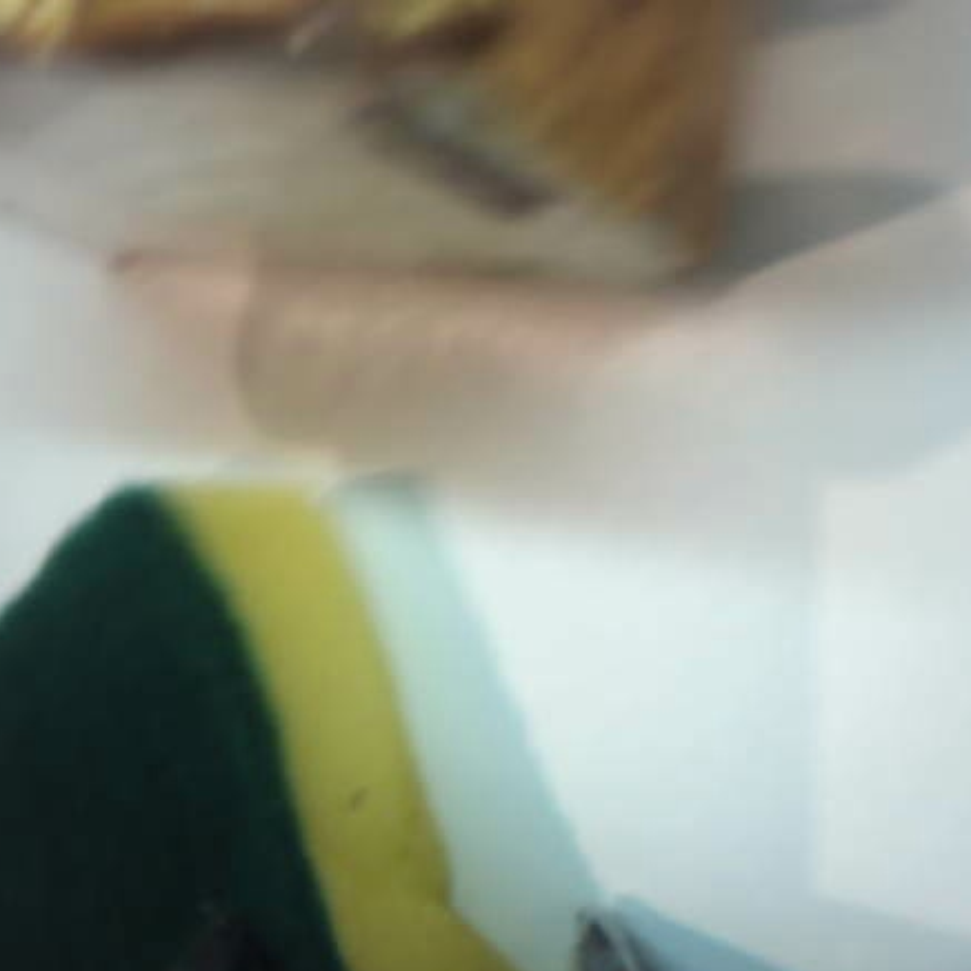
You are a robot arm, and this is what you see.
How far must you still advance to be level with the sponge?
11 millimetres
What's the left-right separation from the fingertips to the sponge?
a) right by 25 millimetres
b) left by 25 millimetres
b) left by 25 millimetres
